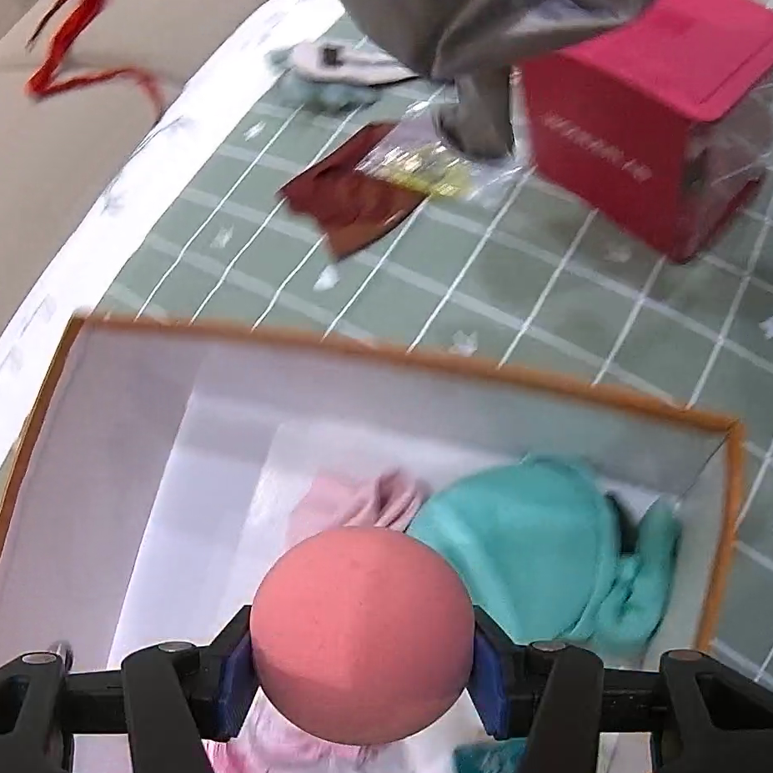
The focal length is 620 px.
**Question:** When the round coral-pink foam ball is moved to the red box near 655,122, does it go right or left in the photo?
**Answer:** right

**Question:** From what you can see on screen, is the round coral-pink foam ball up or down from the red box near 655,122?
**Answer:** down

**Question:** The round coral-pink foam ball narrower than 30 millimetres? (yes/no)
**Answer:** no

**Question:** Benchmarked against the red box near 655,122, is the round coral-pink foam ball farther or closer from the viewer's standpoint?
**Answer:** closer

